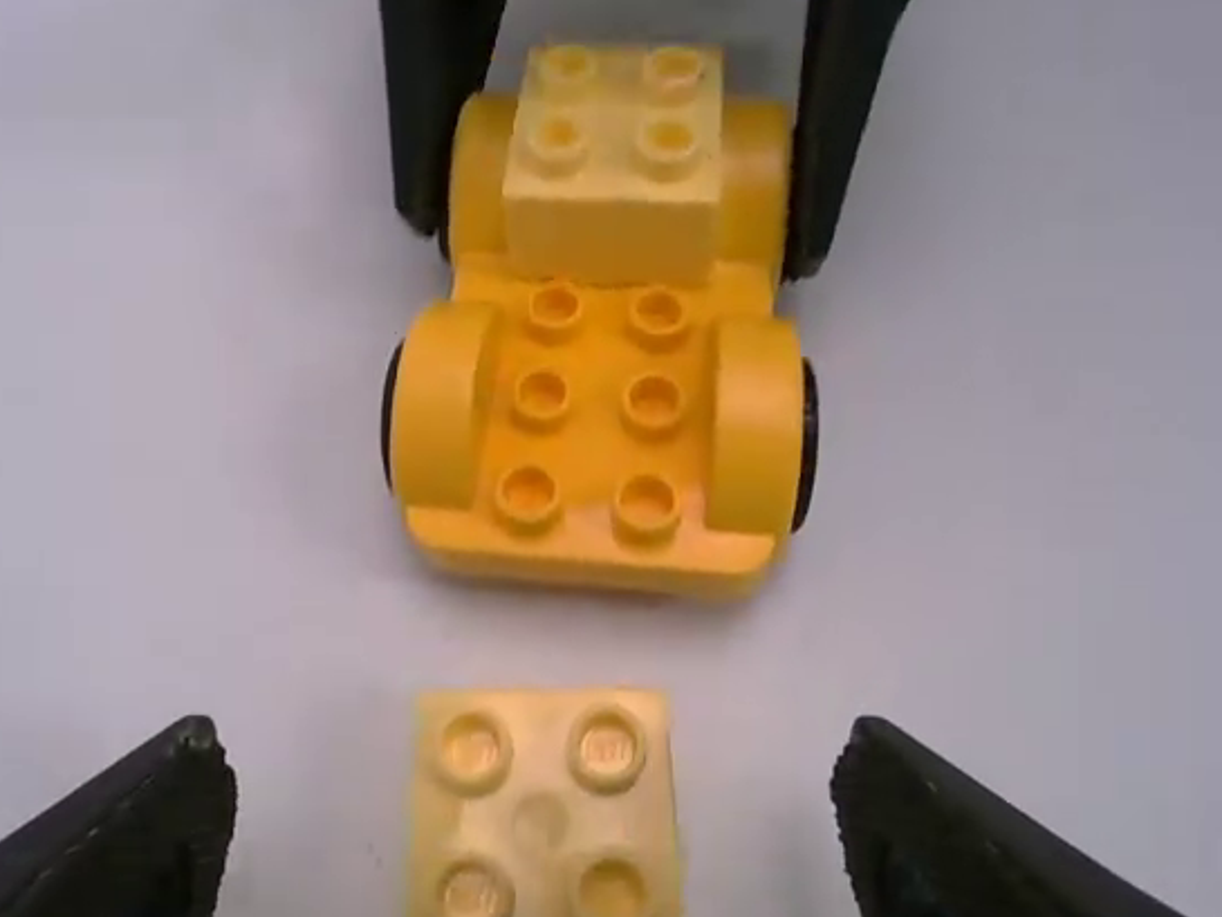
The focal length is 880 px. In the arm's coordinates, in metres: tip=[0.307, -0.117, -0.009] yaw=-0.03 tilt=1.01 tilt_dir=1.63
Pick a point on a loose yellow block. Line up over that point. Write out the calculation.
Loose yellow block: pixel (541, 826)
Going straight down, the gripper lands at: (541, 787)
Error right in the image ≈ 0.000 m
Error up in the image ≈ -0.004 m
Image right, in the arm's axes = (cos(yaw), sin(yaw)) = (cos(-0.03), sin(-0.03)) = (1.000, -0.030)
Image up, in the arm's axes = (-sin(yaw), cos(yaw)) = (0.030, 1.000)
Move = error right × image right + error up × image up = 0.000 × (1.000, -0.030) + (-0.004) × (0.030, 1.000) = (0.000, -0.004) m
New position = tip + move = (0.307, -0.117) + (0.000, -0.004) = (0.307, -0.121) m
Length of the move = √(0.000² + (-0.004)²) = 0.004 m
Lined up before moving (within 0.02 m)? 0.004 < 0.02, so yes
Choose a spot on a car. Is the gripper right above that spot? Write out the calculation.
Car: pixel (595, 545)
Going straight down, the gripper lands at: (541, 787)
Error right in the image ≈ 0.007 m
Error up in the image ≈ 0.032 m
Image right, in the arm's axes = (cos(yaw), sin(yaw)) = (cos(-0.03), sin(-0.03)) = (1.000, -0.030)
Image up, in the arm's axes = (-sin(yaw), cos(yaw)) = (0.030, 1.000)
Move = error right × image right + error up × image up = 0.007 × (1.000, -0.030) + 0.032 × (0.030, 1.000) = (0.008, 0.032) m
New position = tip + move = (0.307, -0.117) + (0.008, 0.032) = (0.315, -0.085) m
Length of the move = √(0.008² + 0.032²) = 0.033 m
Lined up (within 0.02 m)? 0.033 ≥ 0.02, so no
